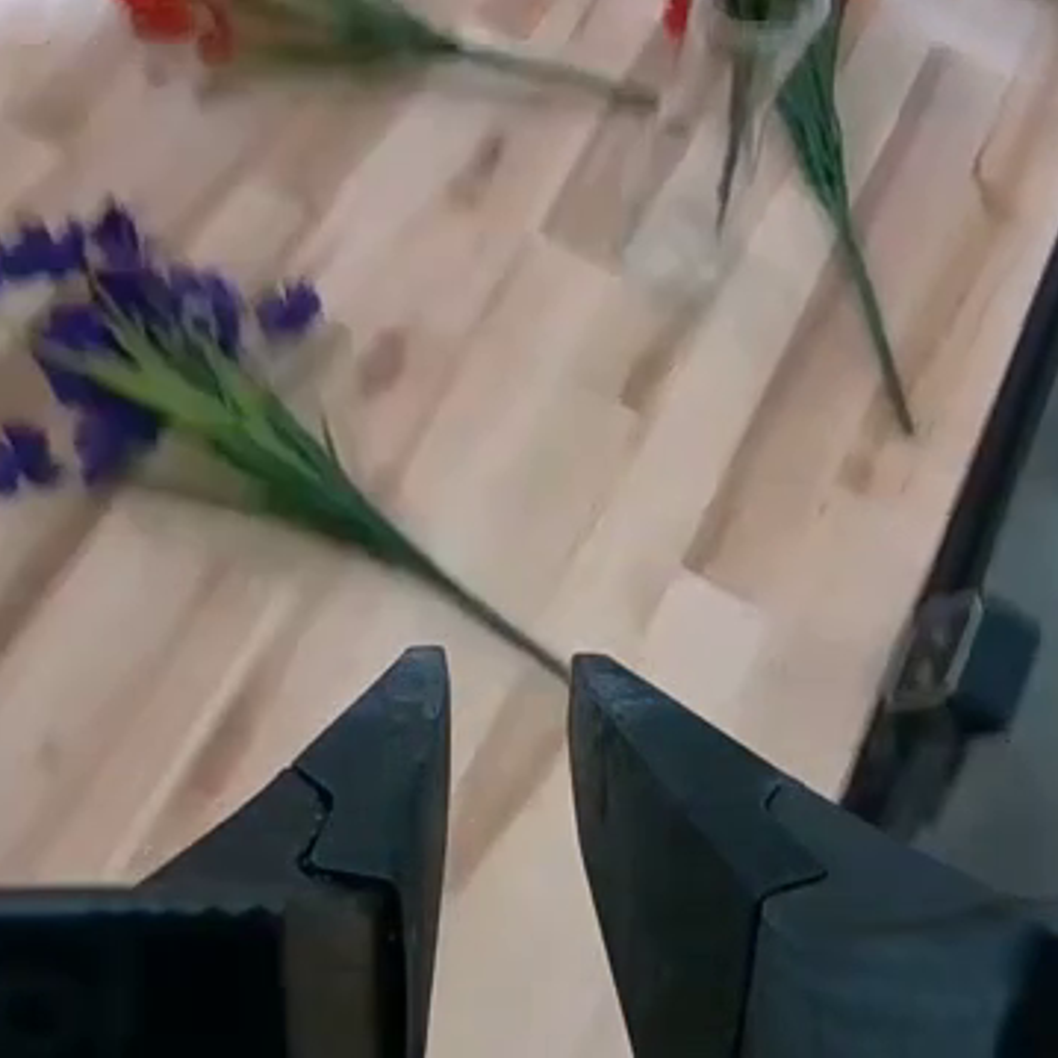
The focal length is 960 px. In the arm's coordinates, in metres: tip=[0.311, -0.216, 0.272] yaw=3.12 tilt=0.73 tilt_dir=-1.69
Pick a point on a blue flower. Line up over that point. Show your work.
Blue flower: pixel (293, 305)
Where the gripper would land: (400, 848)
Error right in the picture ≈ -0.052 m
Error up in the picture ≈ 0.233 m
Picture right, in the arm's axes = (cos(yaw), sin(yaw)) = (cos(3.12), sin(3.12)) = (-1.000, 0.022)
Picture up, in the arm's axes = (-sin(yaw), cos(yaw)) = (-0.022, -1.000)
Move = error right × picture right + error up × picture up = -0.052 × (-1.000, 0.022) + 0.233 × (-0.022, -1.000) = (0.047, -0.234) m
Goal = tip + move = (0.311, -0.216) + (0.047, -0.234) = (0.358, -0.450) m
Length of the move = √(0.047² + (-0.234)²) = 0.239 m
Lined up to begin with (within 0.02 m)? 0.239 ≥ 0.02, so no
